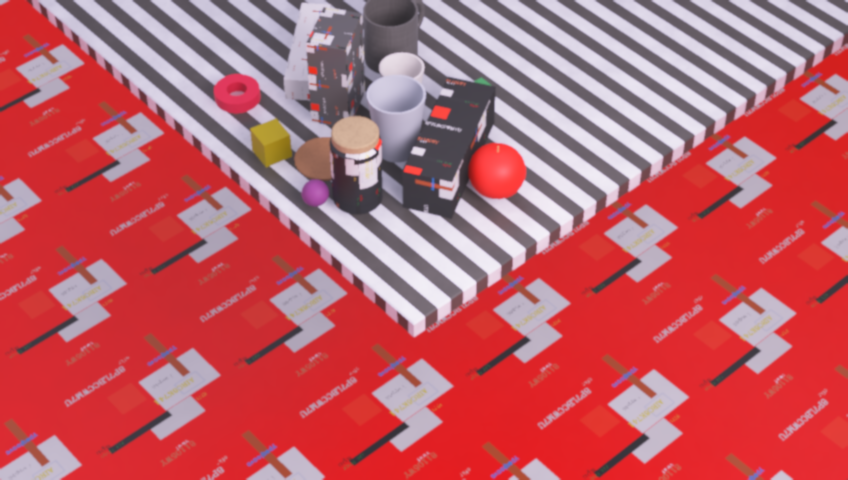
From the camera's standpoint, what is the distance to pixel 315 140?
8.110 feet

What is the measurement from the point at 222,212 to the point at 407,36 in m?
1.166

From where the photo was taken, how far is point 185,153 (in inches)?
146.56

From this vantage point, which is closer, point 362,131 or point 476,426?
point 362,131

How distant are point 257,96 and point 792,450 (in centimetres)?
131.2

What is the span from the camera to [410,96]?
242.9 cm

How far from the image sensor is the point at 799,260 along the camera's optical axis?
11.460 ft

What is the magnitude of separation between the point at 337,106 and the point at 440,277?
348 mm

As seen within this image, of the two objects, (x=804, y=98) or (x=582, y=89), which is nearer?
(x=582, y=89)

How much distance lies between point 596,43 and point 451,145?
0.406 metres

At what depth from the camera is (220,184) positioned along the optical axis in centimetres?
365.3

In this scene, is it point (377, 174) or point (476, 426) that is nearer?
point (377, 174)

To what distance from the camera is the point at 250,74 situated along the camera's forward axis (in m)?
2.583

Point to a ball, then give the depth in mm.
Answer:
[315,193], 2352 mm

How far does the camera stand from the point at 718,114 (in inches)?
99.12

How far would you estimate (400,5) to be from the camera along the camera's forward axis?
8.463ft

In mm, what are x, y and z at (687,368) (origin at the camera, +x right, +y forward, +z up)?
(530, 3290, -259)

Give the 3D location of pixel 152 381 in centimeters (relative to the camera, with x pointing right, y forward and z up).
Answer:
(-54.3, 326.8, -28.3)
